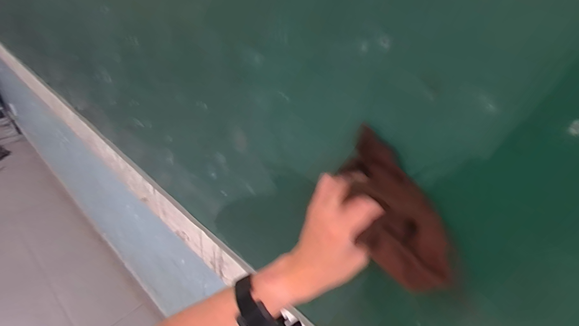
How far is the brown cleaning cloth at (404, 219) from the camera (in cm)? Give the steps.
Edges: (348, 159), (441, 288)
Physical size ≈ 16.4 cm
Apparent size = sqrt((441 - 348)^2 + (288 - 159)^2) = 159 px
Focal length ≈ 290 px
Distance from the camera = focal length * physical size / apparent size = 290 * 16.4 / 159 = 29.9 cm
